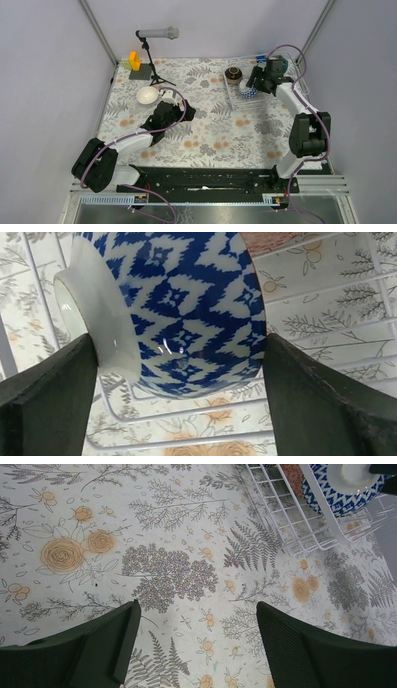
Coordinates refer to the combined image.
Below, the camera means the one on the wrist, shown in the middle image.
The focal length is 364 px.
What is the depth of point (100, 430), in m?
0.333
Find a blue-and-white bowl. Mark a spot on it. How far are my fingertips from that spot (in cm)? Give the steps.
Where the fingertips would meet: at (179, 342), depth ≈ 14.9 cm
Blue-and-white bowl: at (175, 293), depth ≈ 12.0 cm
Forward = object depth − fingertip depth = 12.0 − 14.9 = -2.9 cm
Right of the fingertips ≈ -0.1 cm
Down from the fingertips ≈ -2.0 cm
Distance = √(forward² + right² + down²) = √((-2.9)² + (-0.1)² + (-2.0)²) = 3.5 cm
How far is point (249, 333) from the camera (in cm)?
12.7
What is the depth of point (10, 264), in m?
0.341
